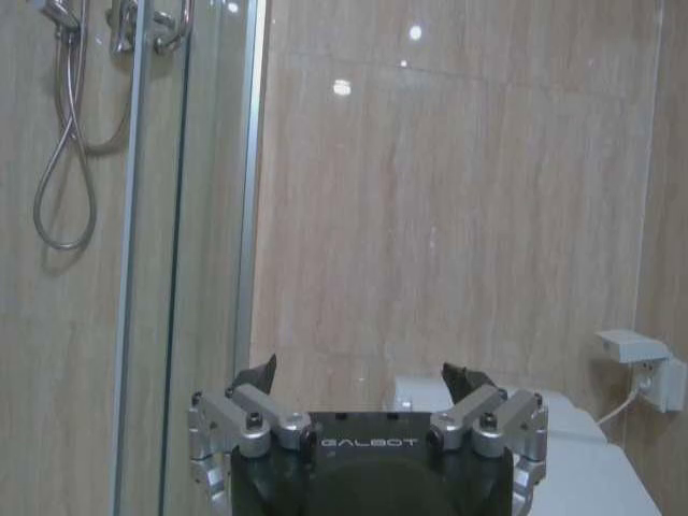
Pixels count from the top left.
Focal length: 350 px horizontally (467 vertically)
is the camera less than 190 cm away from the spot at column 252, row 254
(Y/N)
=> Y
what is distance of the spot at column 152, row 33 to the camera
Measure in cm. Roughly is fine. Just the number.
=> 49
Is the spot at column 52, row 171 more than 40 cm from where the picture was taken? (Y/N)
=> Y
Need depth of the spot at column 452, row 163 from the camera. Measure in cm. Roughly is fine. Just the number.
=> 94
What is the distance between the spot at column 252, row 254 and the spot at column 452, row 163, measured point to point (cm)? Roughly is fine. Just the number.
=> 55
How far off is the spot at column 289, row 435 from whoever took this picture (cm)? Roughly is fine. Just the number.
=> 12
